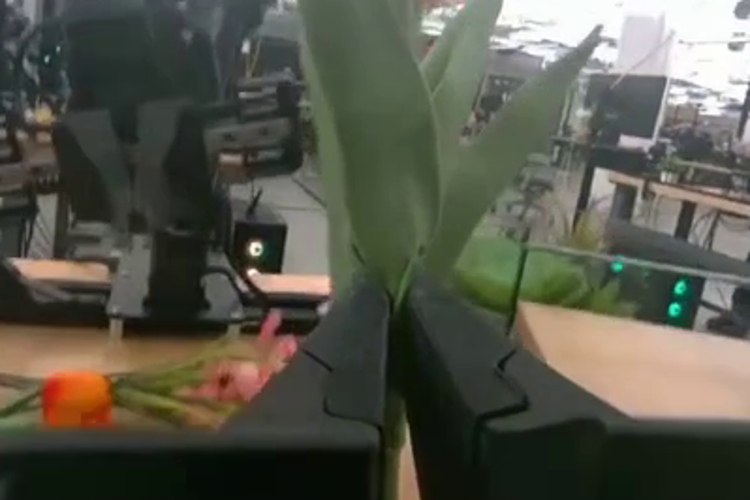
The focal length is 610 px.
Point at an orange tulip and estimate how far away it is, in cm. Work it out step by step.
Location: (76, 395)
Opposite edges: (42, 398), (109, 398)
Size in pixels = 109 − 42 = 67 px
Actual size ≈ 4.1 cm
Depth = focal length × actual size / size in pixels = 610 × 4.1 / 67 = 37.3 cm
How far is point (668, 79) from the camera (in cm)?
372.7
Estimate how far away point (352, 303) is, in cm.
9.0
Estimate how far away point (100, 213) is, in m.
0.311
